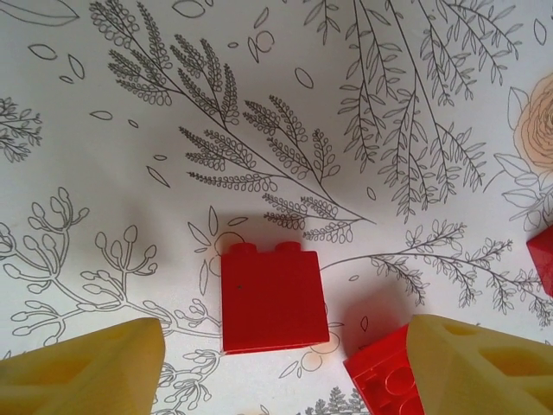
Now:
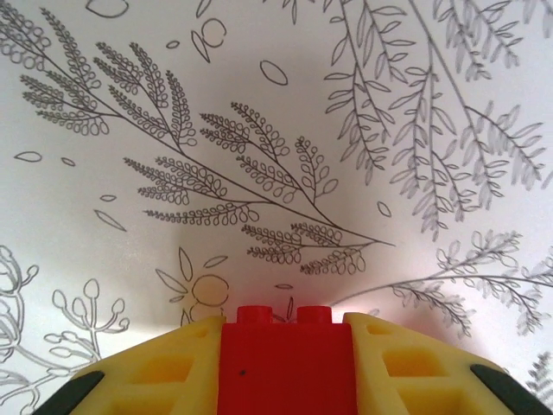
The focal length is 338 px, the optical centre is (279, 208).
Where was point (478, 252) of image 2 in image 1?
[435, 236]
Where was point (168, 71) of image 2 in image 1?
[226, 64]
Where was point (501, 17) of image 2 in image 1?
[464, 64]
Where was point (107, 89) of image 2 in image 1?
[176, 71]
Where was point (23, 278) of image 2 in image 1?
[74, 218]
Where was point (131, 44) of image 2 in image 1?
[202, 39]
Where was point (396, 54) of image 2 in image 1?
[391, 78]
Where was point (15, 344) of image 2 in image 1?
[53, 277]
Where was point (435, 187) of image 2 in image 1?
[410, 181]
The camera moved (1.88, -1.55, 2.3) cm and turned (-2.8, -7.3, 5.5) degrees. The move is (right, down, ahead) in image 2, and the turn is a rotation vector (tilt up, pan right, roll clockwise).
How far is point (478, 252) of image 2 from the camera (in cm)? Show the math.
In image 1: (435, 236)
Lens distortion: small
Corrected for the turn = (435, 236) rotated by (2.8, 7.3, -5.5) degrees = (492, 203)
Parallax in y = 203 - 252 = -49 px
Pixels from centre = 203 - 208 = -5 px
Depth = (focal length * move down - pixels from centre * move ahead) / parallax = (338 * (-1.55) - (-5) * 2.3) / (-49) = (-523.9 - (-11.5)) / (-49) = -512.4 / (-49) = 10.5 cm
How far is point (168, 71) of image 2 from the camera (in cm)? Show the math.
In image 1: (226, 64)
Lens distortion: small
Corrected for the turn = (226, 64) rotated by (2.8, 7.3, -5.5) degrees = (254, 50)
Parallax in x = 254 - 168 = 86 px
Pixels from centre = 254 - 279 = -25 px
Depth = (focal length * move right - pixels from centre * move ahead) / parallax = (338 * 1.88 - (-25) * 2.3) / 86 = (635.44 - (-57.5)) / 86 = 692.94 / 86 = 8.1 cm
